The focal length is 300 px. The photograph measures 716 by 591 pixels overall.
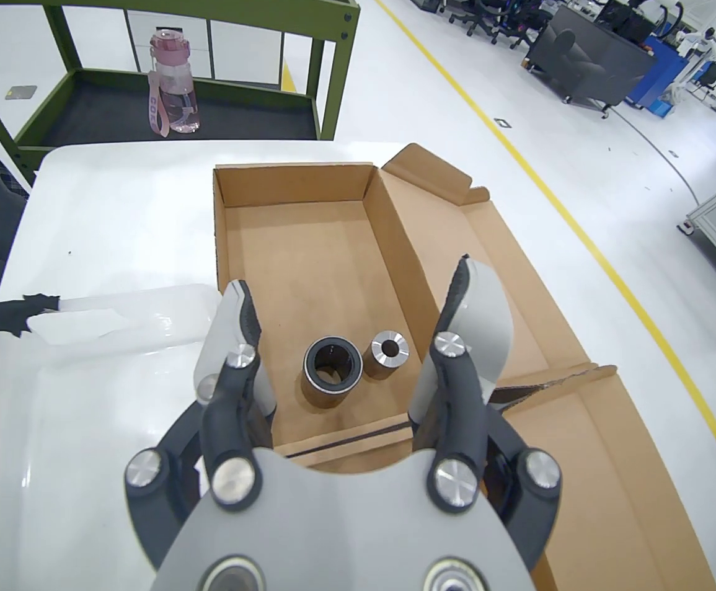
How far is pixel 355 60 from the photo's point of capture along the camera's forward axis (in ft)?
6.737

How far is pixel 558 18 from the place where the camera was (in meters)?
2.501

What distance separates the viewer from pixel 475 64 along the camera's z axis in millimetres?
2629

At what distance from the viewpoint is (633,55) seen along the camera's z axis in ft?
7.767

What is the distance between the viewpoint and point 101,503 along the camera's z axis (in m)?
0.238

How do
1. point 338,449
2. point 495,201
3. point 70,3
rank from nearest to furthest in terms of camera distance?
point 338,449, point 70,3, point 495,201

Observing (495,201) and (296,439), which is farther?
(495,201)

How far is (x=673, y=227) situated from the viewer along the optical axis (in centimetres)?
202.7

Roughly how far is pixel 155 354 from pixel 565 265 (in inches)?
66.56

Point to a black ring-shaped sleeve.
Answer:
[331,372]

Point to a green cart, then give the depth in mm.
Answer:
(338, 55), 474 mm

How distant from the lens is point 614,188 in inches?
80.39

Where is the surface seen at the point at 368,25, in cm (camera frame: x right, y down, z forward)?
(8.8, -250.7, 250.1)

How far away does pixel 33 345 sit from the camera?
0.242m

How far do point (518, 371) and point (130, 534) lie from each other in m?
0.406

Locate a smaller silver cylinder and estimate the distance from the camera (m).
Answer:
[389, 353], 0.310 m

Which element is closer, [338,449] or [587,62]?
[338,449]

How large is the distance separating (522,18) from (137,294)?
4913mm

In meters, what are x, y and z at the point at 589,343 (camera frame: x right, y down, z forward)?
(0.972, 0.207, 1.219)

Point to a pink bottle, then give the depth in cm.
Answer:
[173,83], 62.2 cm

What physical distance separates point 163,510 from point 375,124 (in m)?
1.908
